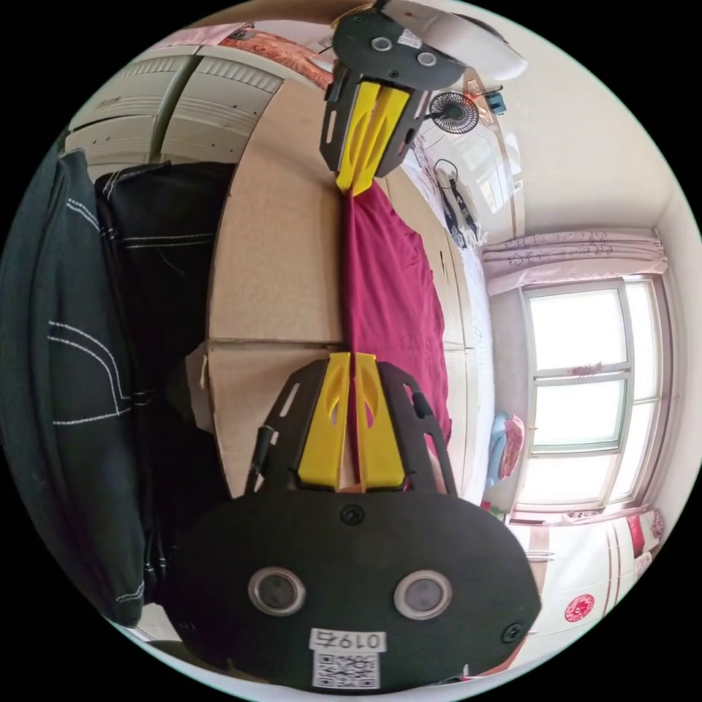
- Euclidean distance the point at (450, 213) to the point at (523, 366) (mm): 2724
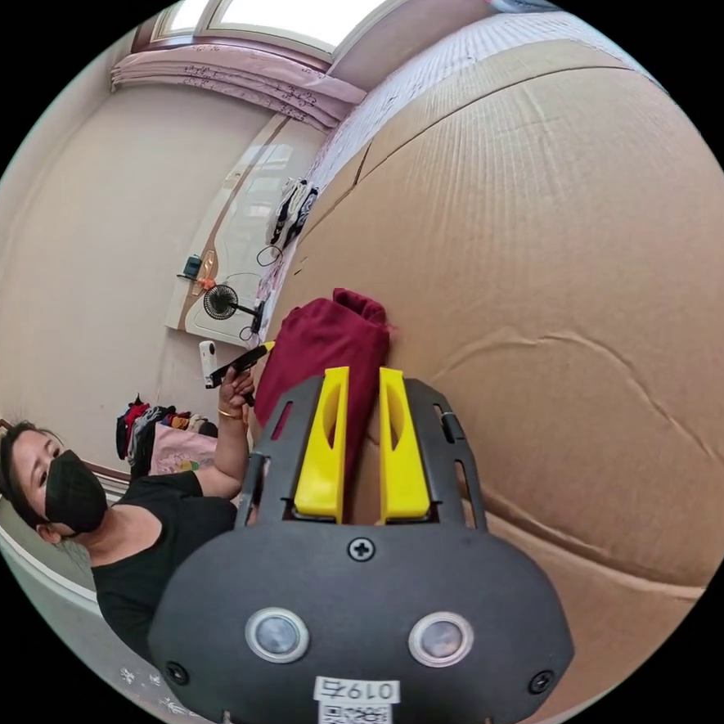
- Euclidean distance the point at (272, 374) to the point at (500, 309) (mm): 692
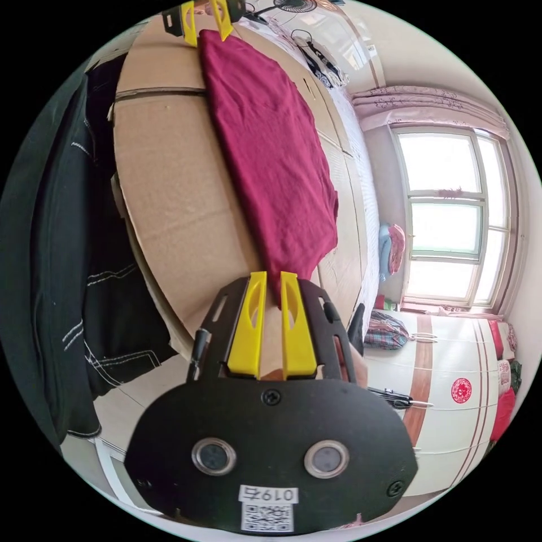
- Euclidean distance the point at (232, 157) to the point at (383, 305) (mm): 4074
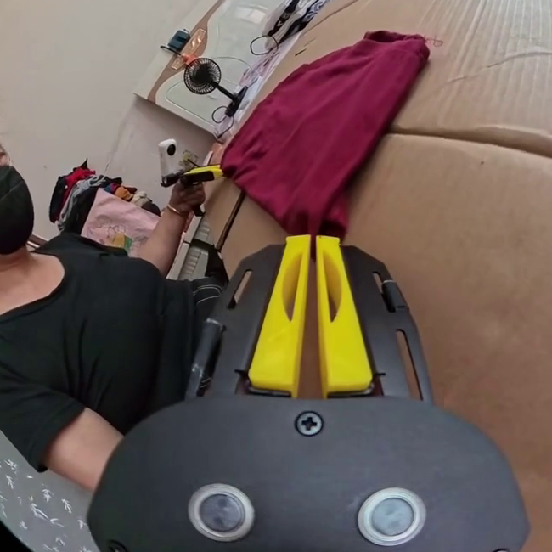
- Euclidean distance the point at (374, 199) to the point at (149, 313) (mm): 497
